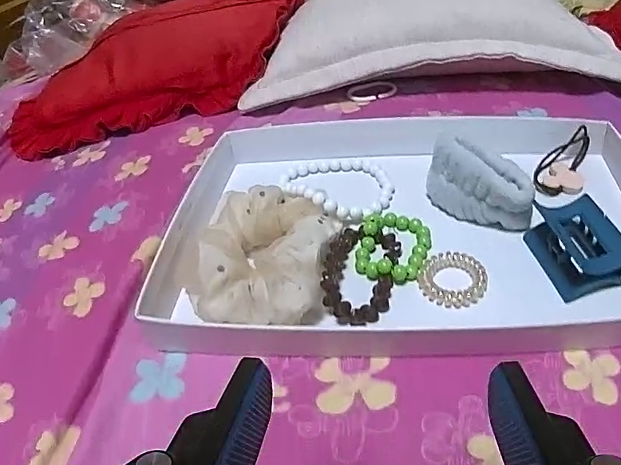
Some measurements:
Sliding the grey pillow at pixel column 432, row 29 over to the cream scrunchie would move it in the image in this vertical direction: down.
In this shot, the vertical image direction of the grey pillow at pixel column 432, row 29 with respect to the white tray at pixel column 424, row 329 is up.
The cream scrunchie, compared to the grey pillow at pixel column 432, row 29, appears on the left side in the image.
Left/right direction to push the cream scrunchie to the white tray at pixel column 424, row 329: right.
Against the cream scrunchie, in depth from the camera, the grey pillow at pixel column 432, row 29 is farther.
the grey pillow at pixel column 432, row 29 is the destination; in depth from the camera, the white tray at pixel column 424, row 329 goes farther
